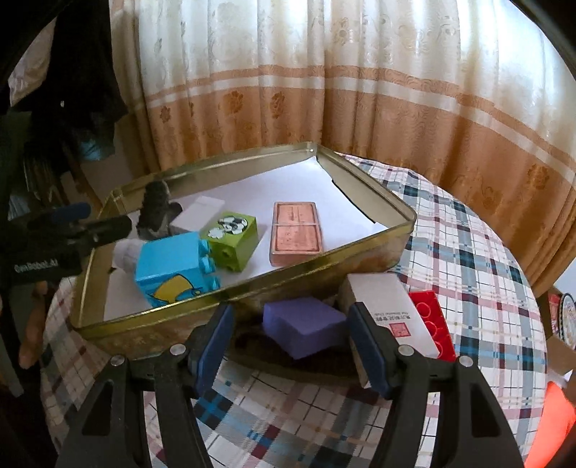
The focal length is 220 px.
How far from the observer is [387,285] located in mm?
137

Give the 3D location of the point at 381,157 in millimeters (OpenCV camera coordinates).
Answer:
(220, -218, 469)

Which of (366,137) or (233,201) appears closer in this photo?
(233,201)

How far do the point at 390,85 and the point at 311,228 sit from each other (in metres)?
0.418

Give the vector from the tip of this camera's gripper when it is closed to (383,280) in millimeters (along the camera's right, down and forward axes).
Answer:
(63, -14, 13)

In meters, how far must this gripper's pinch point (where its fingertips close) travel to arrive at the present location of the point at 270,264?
0.060

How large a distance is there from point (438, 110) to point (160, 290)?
20.75 inches

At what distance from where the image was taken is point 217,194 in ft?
0.851

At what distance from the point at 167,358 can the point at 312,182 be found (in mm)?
254

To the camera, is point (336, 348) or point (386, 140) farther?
point (386, 140)

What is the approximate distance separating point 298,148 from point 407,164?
32.0 centimetres

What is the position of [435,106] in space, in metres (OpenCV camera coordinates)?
(0.301, -0.293, 0.314)

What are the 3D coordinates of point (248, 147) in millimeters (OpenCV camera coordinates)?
(-148, -357, 716)

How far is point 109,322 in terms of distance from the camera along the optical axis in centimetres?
9.4

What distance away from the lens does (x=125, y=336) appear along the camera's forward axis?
102mm

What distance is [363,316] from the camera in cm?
9.5

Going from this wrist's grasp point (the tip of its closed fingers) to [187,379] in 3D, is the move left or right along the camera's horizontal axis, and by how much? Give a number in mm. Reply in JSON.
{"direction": "left", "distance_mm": 37}

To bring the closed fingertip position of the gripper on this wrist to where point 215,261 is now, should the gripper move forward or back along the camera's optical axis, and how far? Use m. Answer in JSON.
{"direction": "forward", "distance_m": 0.046}

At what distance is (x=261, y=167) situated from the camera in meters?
0.283

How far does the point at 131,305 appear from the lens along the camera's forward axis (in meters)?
0.150

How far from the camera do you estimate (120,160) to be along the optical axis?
966 millimetres

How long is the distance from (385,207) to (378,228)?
0.023 m

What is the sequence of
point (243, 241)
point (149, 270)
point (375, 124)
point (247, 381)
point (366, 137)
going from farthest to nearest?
point (366, 137) > point (375, 124) > point (243, 241) > point (247, 381) > point (149, 270)

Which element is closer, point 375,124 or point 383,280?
point 383,280

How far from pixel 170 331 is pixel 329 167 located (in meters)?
0.260

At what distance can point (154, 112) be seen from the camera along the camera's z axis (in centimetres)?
71.2

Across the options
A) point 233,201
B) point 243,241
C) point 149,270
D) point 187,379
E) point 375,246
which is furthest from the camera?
point 233,201
